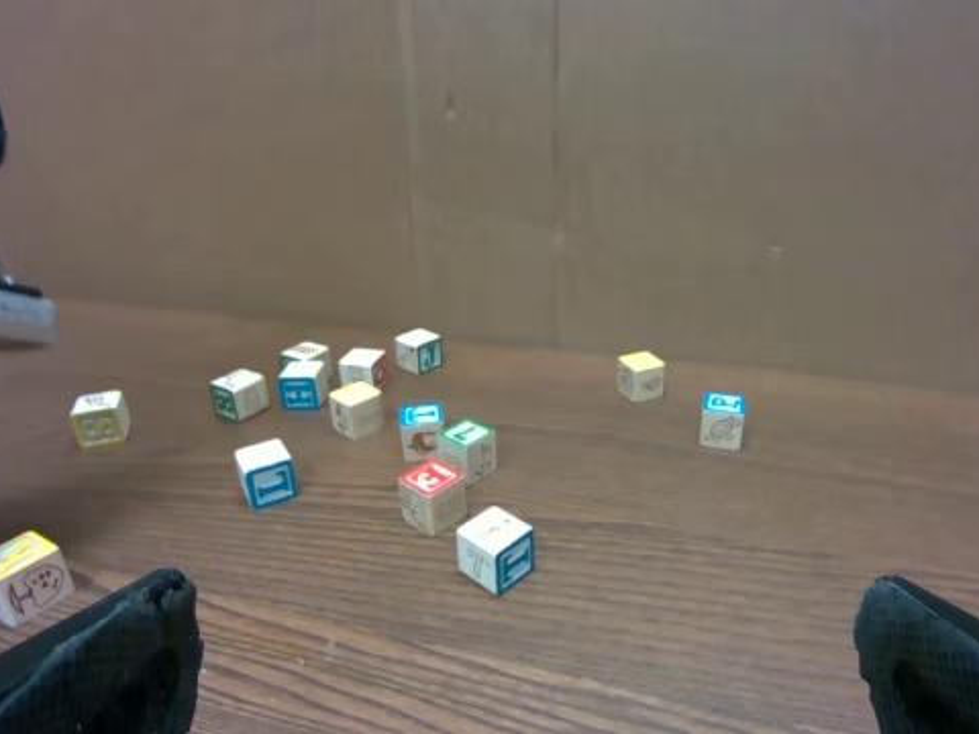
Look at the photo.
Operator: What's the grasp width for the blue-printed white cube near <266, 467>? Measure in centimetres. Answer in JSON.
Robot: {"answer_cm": 3.1}
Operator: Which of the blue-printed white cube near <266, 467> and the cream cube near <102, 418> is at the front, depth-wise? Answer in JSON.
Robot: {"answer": "blue-printed white cube"}
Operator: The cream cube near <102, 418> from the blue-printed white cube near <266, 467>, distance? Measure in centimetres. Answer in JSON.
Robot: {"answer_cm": 17.1}
